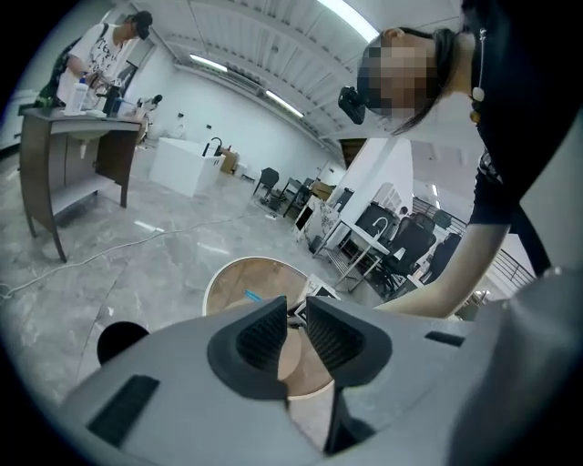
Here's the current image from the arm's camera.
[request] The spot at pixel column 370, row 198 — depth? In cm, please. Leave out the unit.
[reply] 207.1
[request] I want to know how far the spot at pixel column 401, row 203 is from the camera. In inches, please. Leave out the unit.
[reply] 139.3
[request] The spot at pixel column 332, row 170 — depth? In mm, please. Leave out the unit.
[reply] 4896
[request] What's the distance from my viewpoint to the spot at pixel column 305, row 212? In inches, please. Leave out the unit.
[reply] 94.0
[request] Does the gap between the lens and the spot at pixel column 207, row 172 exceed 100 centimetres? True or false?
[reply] true
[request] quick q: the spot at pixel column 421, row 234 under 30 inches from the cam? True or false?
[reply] false
